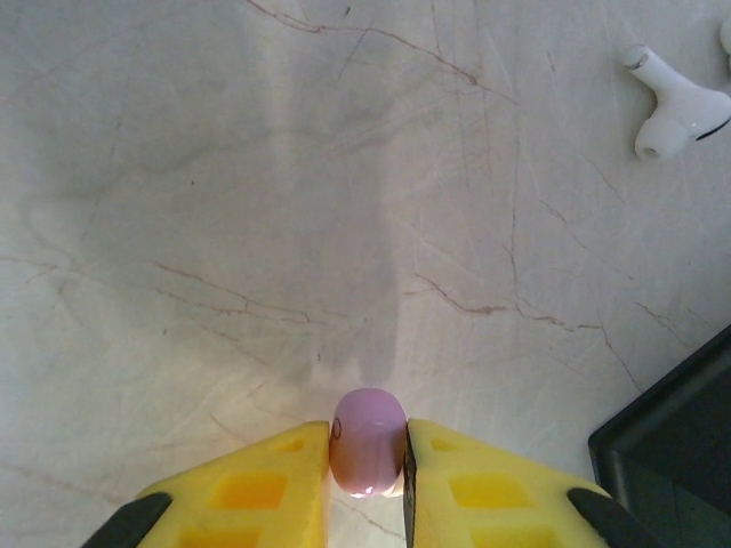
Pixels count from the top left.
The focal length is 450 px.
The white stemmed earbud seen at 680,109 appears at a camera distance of 4.5 inches.
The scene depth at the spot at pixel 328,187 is 3.5 inches.
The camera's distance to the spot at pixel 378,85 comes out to 3.5 inches.
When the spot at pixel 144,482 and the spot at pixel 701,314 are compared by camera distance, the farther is the spot at pixel 701,314.
